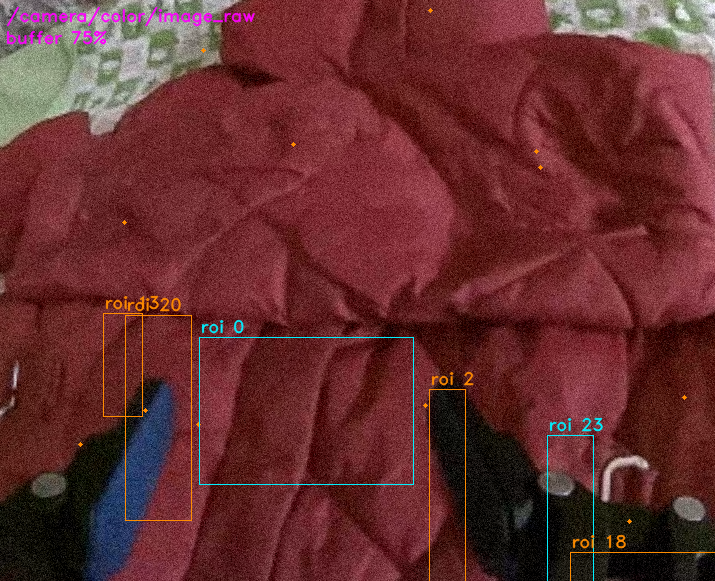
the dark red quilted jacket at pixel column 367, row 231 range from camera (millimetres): 216
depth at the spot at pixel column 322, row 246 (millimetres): 216
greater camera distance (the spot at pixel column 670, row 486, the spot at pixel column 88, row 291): spot at pixel column 88, row 291
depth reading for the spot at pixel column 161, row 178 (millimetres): 260
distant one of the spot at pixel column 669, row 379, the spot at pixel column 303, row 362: spot at pixel column 303, row 362
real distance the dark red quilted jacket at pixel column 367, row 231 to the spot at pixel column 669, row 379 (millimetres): 144
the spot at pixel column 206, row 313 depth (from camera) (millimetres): 227
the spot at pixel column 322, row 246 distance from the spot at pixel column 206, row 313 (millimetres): 65
